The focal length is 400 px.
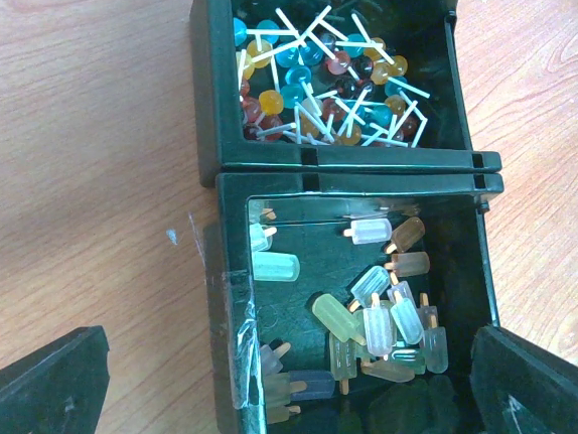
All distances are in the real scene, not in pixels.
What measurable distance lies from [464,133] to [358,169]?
114mm

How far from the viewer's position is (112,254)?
0.614 feet

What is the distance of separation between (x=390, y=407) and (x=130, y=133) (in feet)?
0.649

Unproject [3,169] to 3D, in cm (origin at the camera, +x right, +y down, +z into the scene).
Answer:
(-12.8, -2.1, 17.4)

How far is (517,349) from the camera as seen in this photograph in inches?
3.05

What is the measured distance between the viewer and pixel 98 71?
19.7 centimetres

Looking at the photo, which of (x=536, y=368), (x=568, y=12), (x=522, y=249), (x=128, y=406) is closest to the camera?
(x=536, y=368)

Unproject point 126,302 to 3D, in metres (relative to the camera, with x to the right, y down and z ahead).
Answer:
(-0.077, 0.041, 0.187)

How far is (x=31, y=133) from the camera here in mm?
181

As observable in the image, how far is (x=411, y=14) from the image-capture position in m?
0.240

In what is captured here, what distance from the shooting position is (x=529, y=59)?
346 millimetres

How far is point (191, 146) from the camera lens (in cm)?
21.1

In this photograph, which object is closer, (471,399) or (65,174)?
(65,174)

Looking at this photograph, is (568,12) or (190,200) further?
(568,12)

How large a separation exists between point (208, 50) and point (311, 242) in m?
0.122

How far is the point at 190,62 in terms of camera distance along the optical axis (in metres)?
0.217

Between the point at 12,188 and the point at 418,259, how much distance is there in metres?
0.225

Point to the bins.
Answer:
(210, 148)
